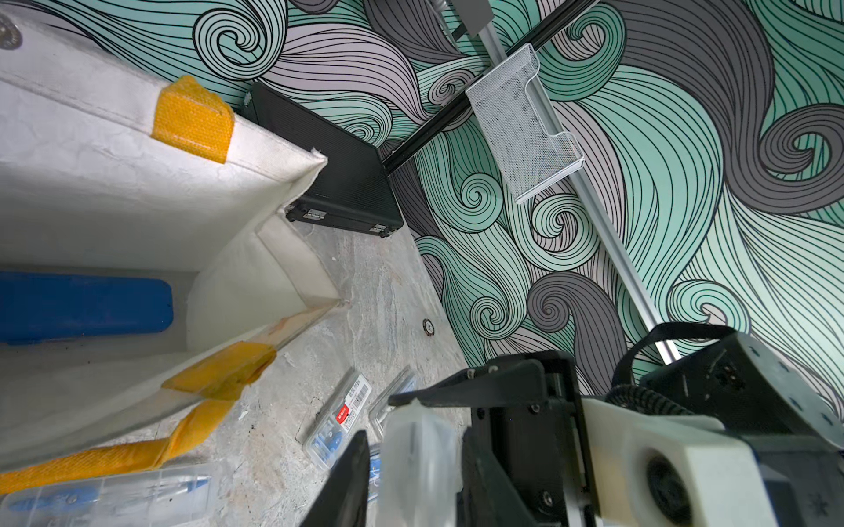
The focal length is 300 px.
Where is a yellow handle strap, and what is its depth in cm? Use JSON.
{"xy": [115, 455], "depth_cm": 19.4}
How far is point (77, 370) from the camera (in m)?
0.231
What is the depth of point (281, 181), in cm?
22.4
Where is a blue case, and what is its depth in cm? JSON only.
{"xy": [82, 308], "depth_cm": 24.0}
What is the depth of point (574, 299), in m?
0.692
